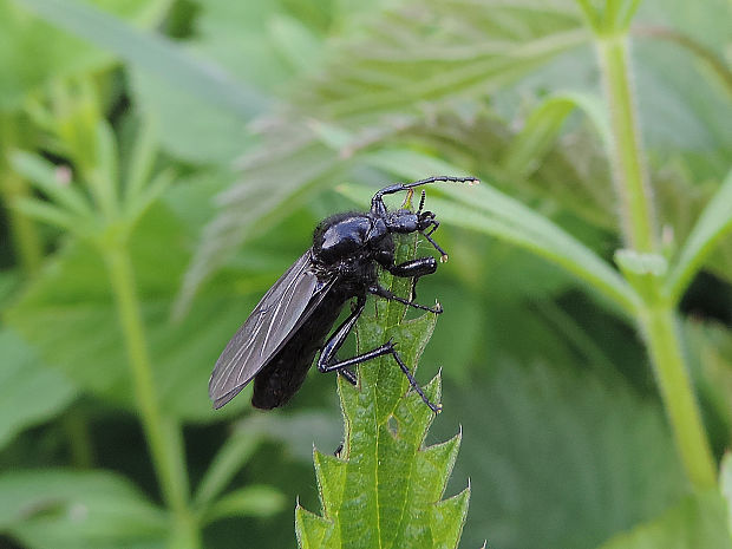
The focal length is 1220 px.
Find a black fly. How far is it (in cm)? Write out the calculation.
Pixel: (322, 302)
Endpoints: (219, 406), (450, 177)
Span in the image = √((450 - 219)² + (406 - 177)²) = 325 px
True span ≈ 1.2 cm
Distance = focal length × true span / span in the image = 1220 × 1.2 / 325 = 4.5 cm
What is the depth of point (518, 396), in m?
0.059
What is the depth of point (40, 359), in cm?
6.5
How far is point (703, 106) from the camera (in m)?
0.058
